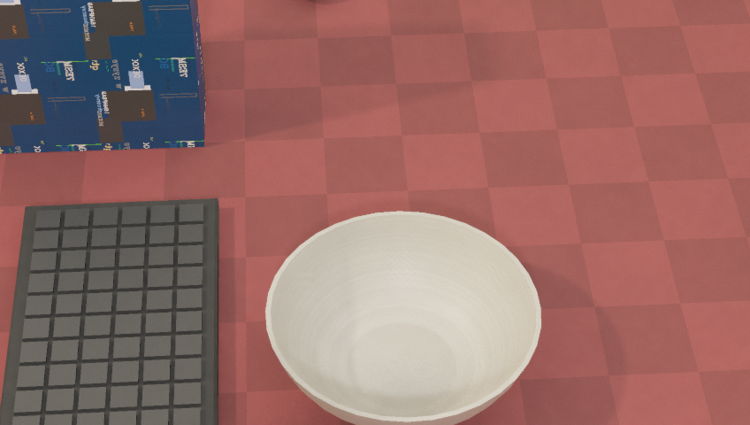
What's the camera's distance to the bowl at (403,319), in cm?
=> 99.9 cm
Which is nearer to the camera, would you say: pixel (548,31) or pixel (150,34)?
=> pixel (150,34)
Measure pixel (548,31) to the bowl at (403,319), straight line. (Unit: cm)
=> 31.8 cm
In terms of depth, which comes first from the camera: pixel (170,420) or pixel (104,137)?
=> pixel (170,420)
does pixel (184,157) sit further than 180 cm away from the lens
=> no
